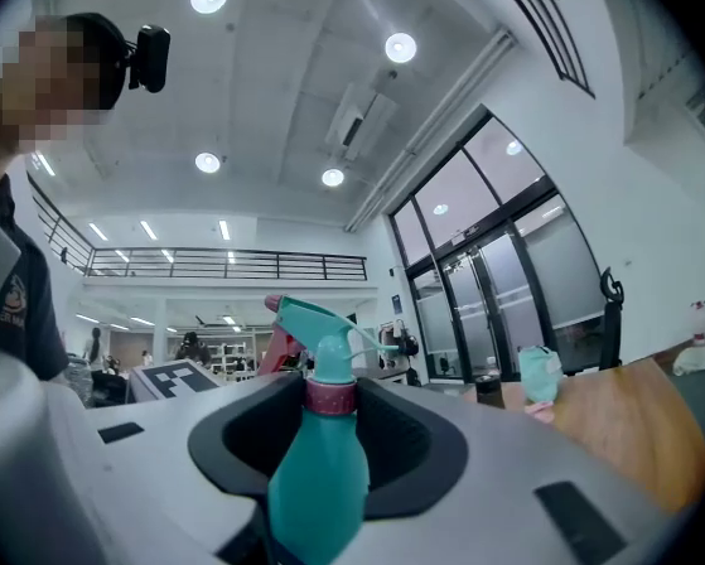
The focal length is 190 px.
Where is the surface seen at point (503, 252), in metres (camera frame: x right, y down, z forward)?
(2.242, -0.433, 2.439)

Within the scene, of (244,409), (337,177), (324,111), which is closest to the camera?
(244,409)

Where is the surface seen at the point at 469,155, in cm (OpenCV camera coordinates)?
(208.8, -219.5, 273.0)

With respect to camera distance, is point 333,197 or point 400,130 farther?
point 333,197

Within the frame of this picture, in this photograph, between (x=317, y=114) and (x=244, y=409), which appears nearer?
(x=244, y=409)

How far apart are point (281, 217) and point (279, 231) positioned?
33.4 cm

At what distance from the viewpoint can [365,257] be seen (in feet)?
15.359

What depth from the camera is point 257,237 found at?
3765 mm

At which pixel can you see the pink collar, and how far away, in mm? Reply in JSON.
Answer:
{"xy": [328, 397], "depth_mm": 96}

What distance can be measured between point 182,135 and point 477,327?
605.8 cm

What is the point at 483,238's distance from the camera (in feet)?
8.841

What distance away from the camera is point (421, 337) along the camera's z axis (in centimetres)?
361.4

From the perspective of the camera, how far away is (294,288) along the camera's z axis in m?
3.807

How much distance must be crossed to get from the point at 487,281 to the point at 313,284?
3.207m

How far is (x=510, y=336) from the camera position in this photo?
228.0 centimetres

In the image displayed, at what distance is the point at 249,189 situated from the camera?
3.512 meters

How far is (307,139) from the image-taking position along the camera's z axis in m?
3.120

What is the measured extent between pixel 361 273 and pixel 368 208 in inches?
60.18
